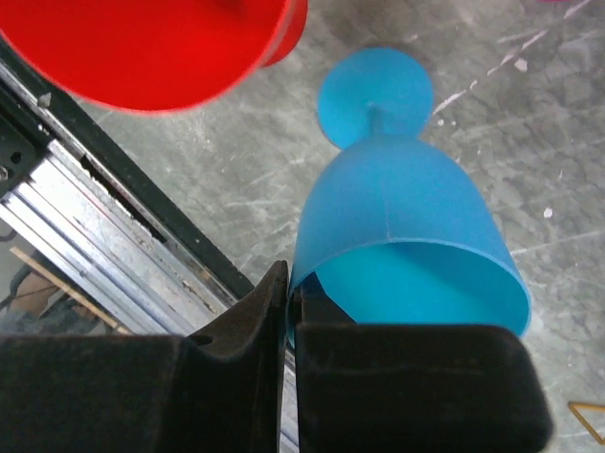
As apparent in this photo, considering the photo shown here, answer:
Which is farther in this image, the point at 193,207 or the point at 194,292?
the point at 194,292

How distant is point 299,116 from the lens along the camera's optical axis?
0.859 feet

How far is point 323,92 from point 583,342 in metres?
0.314

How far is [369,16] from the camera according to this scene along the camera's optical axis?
0.768 feet

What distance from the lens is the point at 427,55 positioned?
0.241 m

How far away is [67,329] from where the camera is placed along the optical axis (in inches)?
13.59

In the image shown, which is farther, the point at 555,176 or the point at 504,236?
the point at 504,236

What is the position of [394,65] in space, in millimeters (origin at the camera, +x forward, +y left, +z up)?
(239, -59, 104)

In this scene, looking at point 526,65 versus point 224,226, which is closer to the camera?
point 526,65

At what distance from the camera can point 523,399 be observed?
3.1cm

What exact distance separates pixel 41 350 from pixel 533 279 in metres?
0.345

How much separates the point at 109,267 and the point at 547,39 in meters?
0.365

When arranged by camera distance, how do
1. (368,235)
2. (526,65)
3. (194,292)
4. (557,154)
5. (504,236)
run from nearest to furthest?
1. (368,235)
2. (526,65)
3. (557,154)
4. (504,236)
5. (194,292)

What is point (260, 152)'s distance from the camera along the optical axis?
27.4 cm

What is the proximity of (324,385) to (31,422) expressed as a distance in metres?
0.024

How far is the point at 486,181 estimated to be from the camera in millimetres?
273

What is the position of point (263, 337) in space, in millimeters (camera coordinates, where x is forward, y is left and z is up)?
(76, 8, -22)

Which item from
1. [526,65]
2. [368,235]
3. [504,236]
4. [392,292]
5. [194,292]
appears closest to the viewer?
[368,235]

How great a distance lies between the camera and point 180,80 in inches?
4.93

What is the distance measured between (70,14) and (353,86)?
6.42 inches

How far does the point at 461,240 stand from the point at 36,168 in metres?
0.313

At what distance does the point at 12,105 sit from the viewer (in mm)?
268

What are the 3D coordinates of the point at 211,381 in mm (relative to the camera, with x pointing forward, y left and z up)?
(42, 10, -17)
